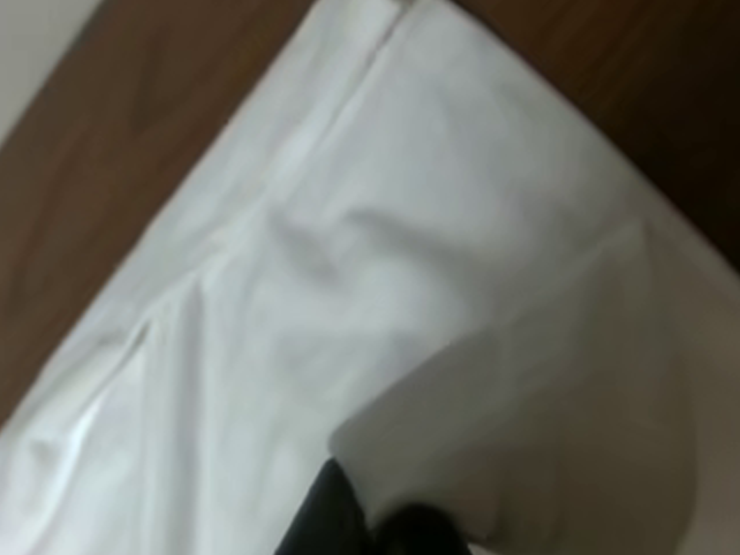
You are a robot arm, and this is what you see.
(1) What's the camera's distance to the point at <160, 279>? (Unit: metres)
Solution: 0.316 m.
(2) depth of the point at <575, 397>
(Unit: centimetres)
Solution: 18.9 cm.
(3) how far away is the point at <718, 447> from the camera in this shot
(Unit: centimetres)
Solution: 17.0 cm.
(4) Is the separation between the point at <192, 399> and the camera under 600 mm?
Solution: Yep.
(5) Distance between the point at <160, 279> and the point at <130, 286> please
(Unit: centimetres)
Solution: 2.2 cm.
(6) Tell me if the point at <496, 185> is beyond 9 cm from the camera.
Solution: Yep.
